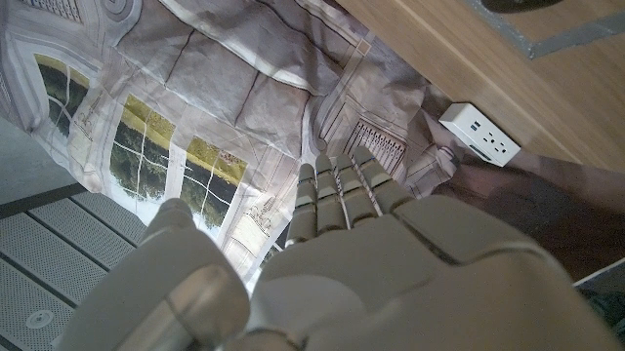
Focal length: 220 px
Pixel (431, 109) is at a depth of 50 cm.
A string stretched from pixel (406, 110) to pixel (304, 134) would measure 24 cm.
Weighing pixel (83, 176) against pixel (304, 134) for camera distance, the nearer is pixel (304, 134).
